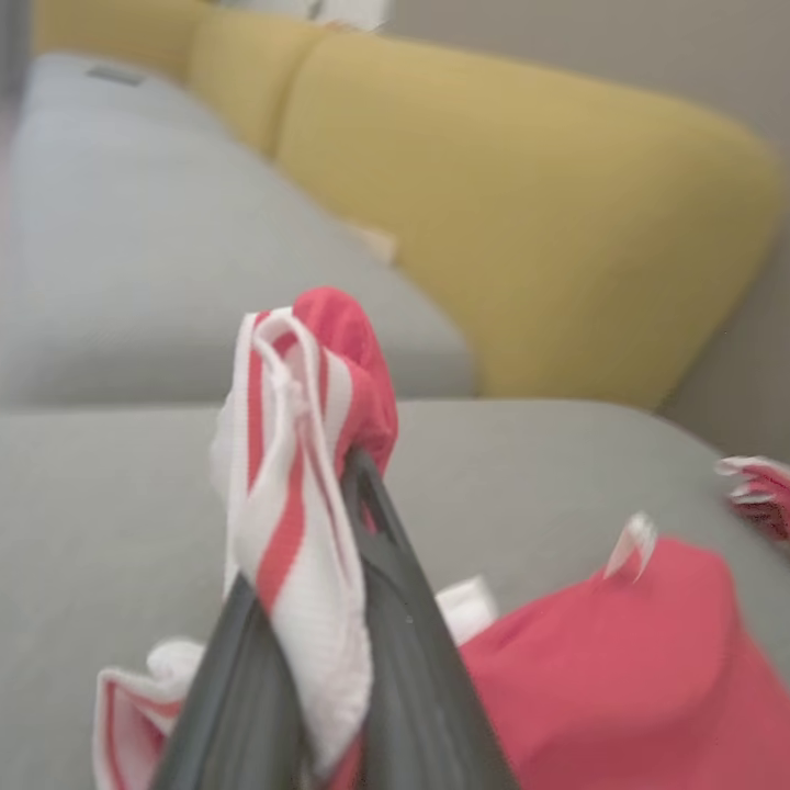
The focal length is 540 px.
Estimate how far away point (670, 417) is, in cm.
83.7
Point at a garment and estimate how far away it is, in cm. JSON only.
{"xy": [781, 503], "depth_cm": 39.8}
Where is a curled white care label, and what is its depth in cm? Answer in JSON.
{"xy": [640, 539], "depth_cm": 29.8}
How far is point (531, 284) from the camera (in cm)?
69.6
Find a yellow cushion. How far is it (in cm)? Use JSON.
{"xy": [572, 195], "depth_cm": 64.5}
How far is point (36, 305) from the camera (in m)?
0.50
